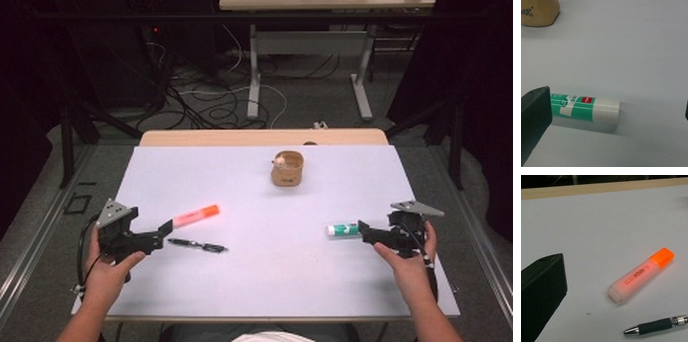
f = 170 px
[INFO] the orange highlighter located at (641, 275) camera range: 216 mm
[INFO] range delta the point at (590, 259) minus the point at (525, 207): -96 mm
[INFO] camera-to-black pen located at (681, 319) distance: 179 mm
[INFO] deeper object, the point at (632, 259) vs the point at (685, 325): the point at (632, 259)
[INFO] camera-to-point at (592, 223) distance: 320 mm
